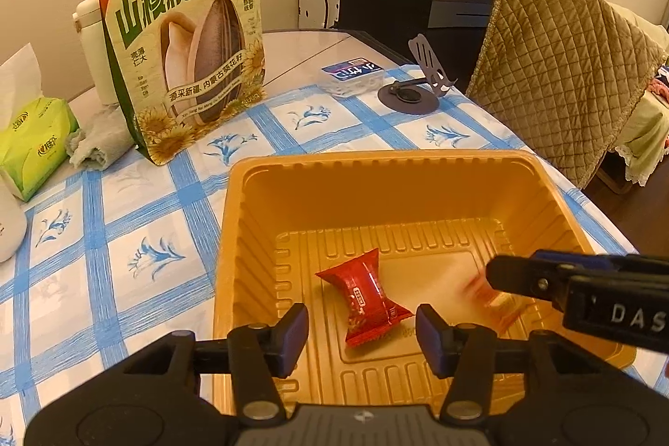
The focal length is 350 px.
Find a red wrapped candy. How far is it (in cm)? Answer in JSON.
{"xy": [365, 300], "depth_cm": 23.2}
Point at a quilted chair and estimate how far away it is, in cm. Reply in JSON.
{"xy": [558, 85], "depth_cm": 65.8}
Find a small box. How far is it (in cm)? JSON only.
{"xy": [352, 76], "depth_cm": 43.7}
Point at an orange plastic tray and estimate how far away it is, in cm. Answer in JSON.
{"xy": [261, 220], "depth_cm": 26.5}
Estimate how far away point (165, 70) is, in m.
0.283
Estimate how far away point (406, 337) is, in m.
0.246
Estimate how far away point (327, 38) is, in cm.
59.9
